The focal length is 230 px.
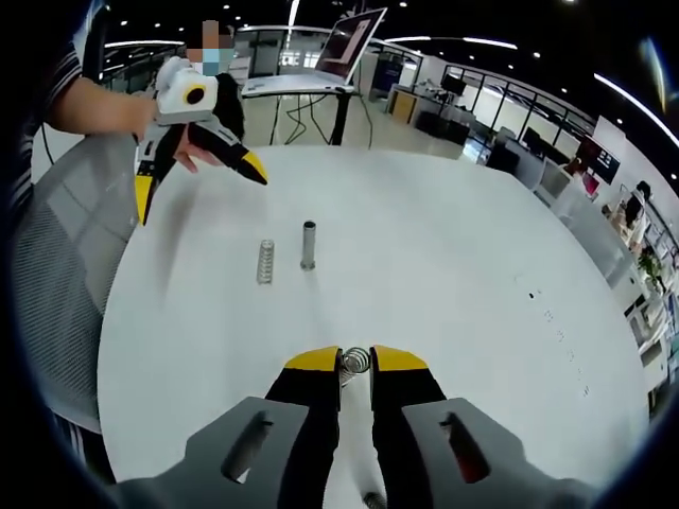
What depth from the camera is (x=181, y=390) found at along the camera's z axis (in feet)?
0.399

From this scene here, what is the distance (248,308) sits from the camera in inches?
7.64

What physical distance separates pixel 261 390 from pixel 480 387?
0.664ft

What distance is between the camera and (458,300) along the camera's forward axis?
0.241 meters

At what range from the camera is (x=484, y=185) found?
54.9cm

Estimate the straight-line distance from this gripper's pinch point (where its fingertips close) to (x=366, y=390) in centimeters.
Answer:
6.3

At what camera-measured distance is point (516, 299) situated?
0.836 ft

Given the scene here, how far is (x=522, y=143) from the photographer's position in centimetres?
333.1

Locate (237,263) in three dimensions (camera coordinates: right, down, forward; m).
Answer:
(-0.122, 0.013, 0.227)

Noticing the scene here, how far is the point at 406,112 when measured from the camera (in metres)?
4.193

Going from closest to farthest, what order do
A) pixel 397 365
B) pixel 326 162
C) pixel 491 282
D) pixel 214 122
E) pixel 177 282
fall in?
1. pixel 397 365
2. pixel 177 282
3. pixel 214 122
4. pixel 491 282
5. pixel 326 162

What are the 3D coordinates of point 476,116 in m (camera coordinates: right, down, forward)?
(3.199, -3.357, 4.144)

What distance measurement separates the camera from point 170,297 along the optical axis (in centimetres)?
17.8

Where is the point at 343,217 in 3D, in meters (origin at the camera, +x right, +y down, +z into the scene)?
(-0.006, -0.047, 0.313)

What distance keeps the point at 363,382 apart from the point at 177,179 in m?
0.452

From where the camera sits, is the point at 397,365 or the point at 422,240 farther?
the point at 422,240

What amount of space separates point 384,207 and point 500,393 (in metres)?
0.308

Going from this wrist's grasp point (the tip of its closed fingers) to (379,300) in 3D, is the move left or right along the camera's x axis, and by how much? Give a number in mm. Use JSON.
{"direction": "right", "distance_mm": 29}

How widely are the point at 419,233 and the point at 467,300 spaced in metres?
0.121

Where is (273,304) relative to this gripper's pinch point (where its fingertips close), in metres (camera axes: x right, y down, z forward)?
(-0.075, -0.011, 0.077)

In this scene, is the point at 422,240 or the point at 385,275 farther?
the point at 422,240

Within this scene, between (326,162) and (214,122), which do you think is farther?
(326,162)

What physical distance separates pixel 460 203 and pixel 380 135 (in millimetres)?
3539

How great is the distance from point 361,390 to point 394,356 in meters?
0.094

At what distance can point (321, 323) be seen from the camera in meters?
0.198

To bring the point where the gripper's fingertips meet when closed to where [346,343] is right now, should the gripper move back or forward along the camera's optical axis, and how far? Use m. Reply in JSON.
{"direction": "forward", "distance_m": 0.062}

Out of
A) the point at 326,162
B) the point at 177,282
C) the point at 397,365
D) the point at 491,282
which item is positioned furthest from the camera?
the point at 326,162
